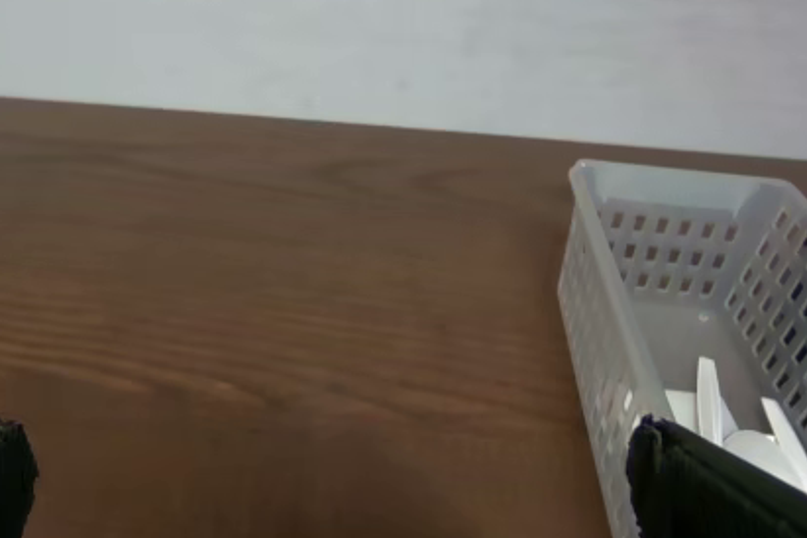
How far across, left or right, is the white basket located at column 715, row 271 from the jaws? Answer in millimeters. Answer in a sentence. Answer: I'd say 243 mm right.
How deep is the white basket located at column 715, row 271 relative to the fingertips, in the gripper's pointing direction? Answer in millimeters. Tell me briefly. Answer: Close to 272 mm.
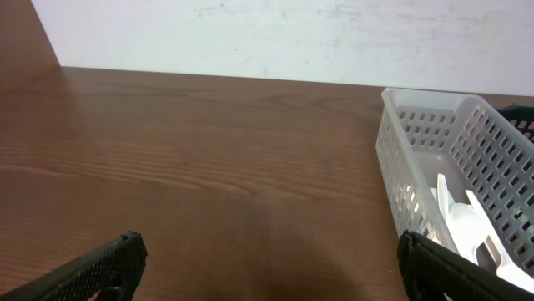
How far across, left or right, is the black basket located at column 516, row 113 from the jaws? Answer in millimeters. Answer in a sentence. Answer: I'd say 309 mm right.
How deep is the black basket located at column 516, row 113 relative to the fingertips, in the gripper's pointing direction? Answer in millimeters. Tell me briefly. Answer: Close to 252 mm.
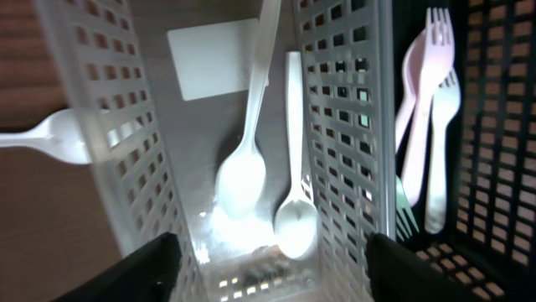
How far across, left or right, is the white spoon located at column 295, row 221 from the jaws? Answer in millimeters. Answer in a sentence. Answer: I'd say 21 mm right.
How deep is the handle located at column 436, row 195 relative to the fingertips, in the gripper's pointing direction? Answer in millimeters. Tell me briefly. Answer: Close to 128 mm.
